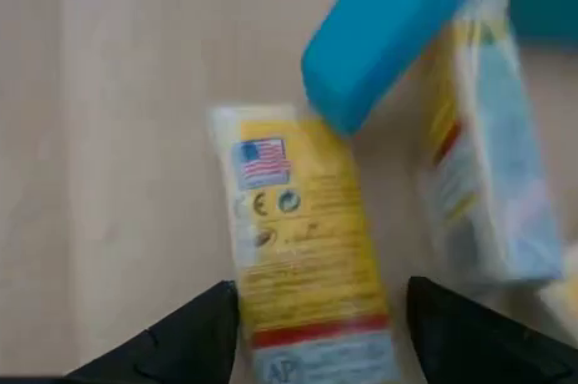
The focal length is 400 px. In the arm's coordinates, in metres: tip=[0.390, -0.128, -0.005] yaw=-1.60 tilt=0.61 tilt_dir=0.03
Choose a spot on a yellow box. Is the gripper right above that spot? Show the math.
Yellow box: pixel (311, 299)
Spot straight below the gripper: (322, 293)
Error right in the picture ≈ -0.004 m
Error up in the picture ≈ -0.002 m
Picture right, in the arm's axes = (cos(yaw), sin(yaw)) = (cos(-1.60), sin(-1.60)) = (-0.029, -1.000)
Picture up, in the arm's axes = (-sin(yaw), cos(yaw)) = (1.000, -0.029)
Move = error right × picture right + error up × picture up = -0.004 × (-0.029, -1.000) + (-0.002) × (1.000, -0.029) = (-0.002, 0.004) m
Goal = tip + move = (0.390, -0.128) + (-0.002, 0.004) = (0.388, -0.124) m
Length of the move = √((-0.002)² + 0.004²) = 0.004 m
Lined up (within 0.02 m)? 0.004 < 0.02, so yes
